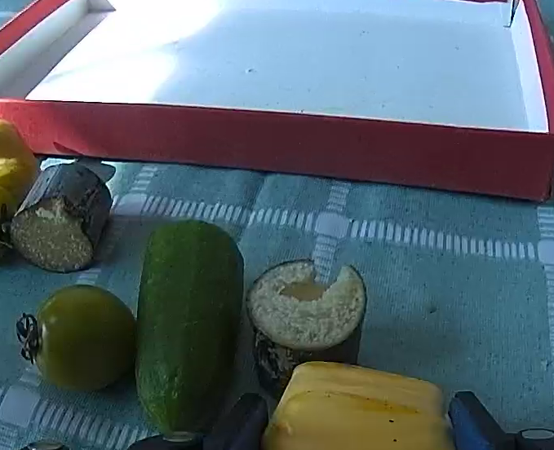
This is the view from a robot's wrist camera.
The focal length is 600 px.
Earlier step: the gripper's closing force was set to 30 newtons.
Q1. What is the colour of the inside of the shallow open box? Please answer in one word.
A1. White

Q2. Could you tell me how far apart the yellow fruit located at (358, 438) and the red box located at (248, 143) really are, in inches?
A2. Approximately 6.3in

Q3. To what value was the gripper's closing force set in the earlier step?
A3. The closing force was set to 30 newtons.

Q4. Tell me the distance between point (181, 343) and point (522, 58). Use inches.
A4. Approximately 10.5in

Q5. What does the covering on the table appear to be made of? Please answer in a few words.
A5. Woven fabric

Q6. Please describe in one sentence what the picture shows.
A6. Several pieces of produce, including a cucumber, a round green item with a stem and cut dark-skinned pieces, lie on a patterned cloth in front of a shallow open box, with a yellow item between gripper fingers at the bottom edge.

